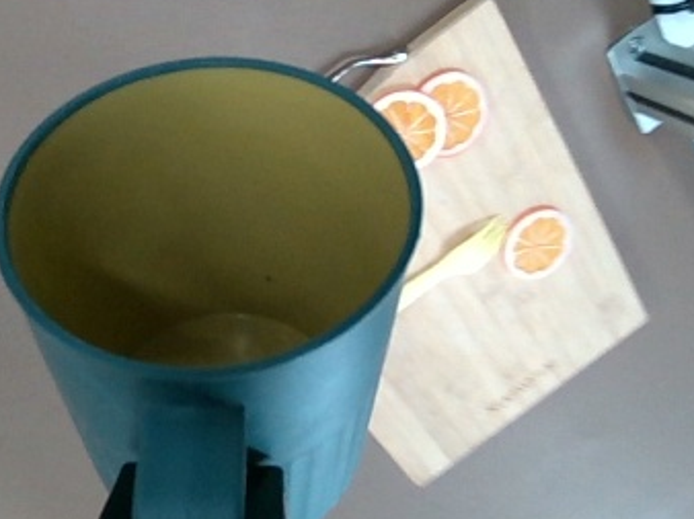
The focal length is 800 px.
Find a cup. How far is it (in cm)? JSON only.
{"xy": [208, 222], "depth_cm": 19.9}
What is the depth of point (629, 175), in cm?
61.0
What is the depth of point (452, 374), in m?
0.632
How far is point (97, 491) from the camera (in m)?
0.605
